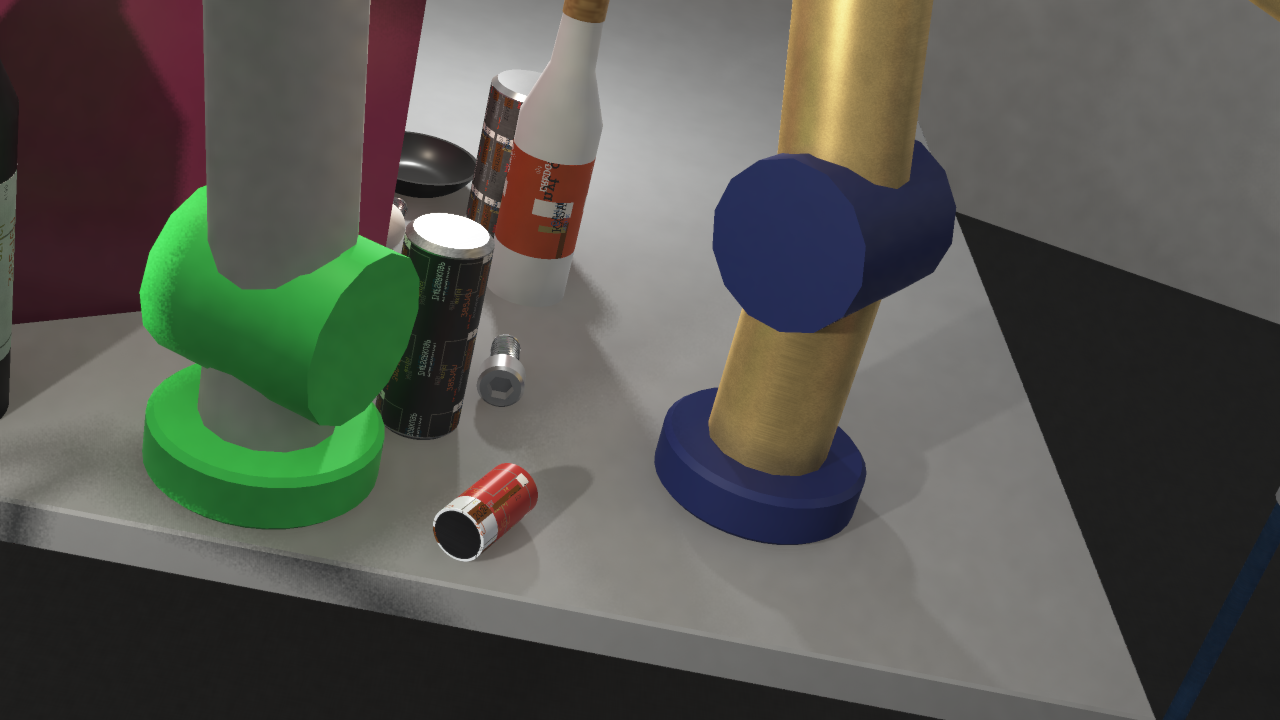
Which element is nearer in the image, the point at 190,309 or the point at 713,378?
the point at 190,309

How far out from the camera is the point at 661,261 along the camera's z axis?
1.254 metres

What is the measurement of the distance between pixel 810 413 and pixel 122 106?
0.452m

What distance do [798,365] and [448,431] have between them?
0.726 feet

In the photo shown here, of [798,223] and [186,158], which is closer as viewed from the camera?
[798,223]

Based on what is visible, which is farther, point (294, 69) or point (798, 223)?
point (798, 223)

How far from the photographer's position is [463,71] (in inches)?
60.09

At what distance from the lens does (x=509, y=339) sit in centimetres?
103.6

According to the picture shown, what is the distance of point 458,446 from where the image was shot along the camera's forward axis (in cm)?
95.8

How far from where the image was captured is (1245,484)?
3.101m

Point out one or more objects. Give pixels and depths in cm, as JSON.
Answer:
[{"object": "bottle", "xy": [551, 166], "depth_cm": 108.1}, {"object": "bolt", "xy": [502, 373], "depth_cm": 99.3}]

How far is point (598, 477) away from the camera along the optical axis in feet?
3.161

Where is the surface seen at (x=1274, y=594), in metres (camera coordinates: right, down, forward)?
(1.135, 0.419, 2.764)

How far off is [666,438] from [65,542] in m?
0.354

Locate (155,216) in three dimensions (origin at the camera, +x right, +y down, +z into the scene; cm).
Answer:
(-30.7, -9.1, 97.8)

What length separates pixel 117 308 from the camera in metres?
0.998

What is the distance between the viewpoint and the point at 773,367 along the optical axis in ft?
3.000

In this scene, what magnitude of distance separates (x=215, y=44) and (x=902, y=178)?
1.249ft
